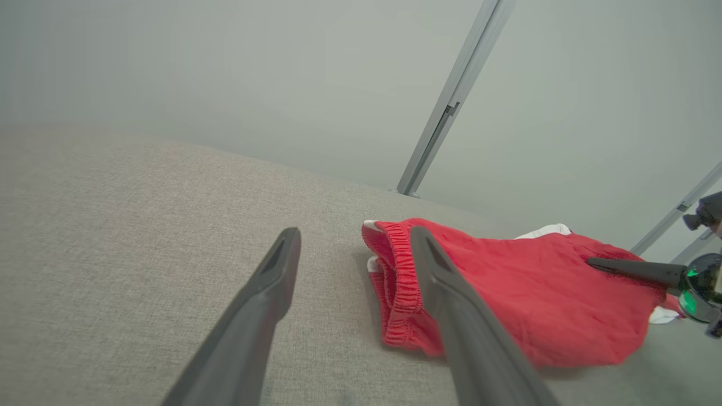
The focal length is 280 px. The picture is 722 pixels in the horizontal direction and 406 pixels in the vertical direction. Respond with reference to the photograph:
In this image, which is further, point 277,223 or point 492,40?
point 492,40

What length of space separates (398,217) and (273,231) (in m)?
0.170

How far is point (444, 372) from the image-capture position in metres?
0.199

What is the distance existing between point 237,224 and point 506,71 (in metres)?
0.709

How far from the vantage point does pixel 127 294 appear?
17.1 centimetres

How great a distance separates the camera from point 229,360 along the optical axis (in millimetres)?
57

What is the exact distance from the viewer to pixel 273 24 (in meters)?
0.531

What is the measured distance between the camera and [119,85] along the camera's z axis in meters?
0.542

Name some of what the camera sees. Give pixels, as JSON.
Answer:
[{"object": "waistband", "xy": [397, 282]}]

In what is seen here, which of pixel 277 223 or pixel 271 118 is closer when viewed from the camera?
pixel 277 223

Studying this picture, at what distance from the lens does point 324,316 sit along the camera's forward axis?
203 millimetres

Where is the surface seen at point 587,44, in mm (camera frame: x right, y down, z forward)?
(546, -413, 638)

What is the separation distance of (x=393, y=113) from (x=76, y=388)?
0.669 m

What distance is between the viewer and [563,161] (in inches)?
31.47

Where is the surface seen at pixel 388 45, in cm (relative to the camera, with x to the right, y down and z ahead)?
(6.0, -36.3, 58.5)

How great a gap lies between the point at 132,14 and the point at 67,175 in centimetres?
43.7

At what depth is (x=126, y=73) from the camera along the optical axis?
1.743 ft

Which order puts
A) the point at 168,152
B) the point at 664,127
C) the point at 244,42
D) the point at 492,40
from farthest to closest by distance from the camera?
the point at 664,127 → the point at 492,40 → the point at 244,42 → the point at 168,152
